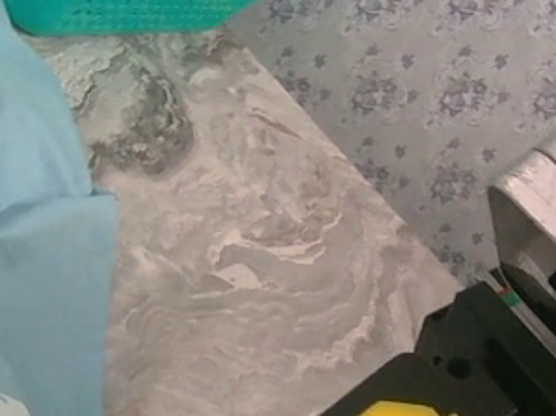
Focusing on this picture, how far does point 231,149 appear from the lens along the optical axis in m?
0.56

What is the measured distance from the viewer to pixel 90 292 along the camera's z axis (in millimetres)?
392

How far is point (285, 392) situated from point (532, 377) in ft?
0.98

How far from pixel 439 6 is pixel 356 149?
0.16 meters

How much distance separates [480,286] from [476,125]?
1.751 ft

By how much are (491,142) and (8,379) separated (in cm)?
49.3

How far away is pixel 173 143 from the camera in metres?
0.52

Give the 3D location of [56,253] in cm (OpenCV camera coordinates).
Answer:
(-11.1, 2.4, 38.7)

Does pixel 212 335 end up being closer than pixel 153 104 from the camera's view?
Yes

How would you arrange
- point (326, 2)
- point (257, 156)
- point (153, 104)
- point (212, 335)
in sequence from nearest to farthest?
point (212, 335)
point (153, 104)
point (257, 156)
point (326, 2)

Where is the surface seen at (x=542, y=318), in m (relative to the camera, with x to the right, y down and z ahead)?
(0.059, 0.025, 0.157)

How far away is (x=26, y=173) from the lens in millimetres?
406

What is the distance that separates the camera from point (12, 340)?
343 millimetres

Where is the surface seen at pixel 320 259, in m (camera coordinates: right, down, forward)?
(0.033, 0.038, 0.547)

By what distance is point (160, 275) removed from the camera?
435 millimetres

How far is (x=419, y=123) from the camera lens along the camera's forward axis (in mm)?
700

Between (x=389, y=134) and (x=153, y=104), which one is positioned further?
(x=389, y=134)

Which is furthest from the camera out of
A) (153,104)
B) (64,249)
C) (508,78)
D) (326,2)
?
(326,2)

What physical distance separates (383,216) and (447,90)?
0.14m

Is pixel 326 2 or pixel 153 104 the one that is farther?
pixel 326 2

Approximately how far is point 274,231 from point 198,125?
9.5 centimetres

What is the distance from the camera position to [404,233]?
0.65m

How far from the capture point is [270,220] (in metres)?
0.54
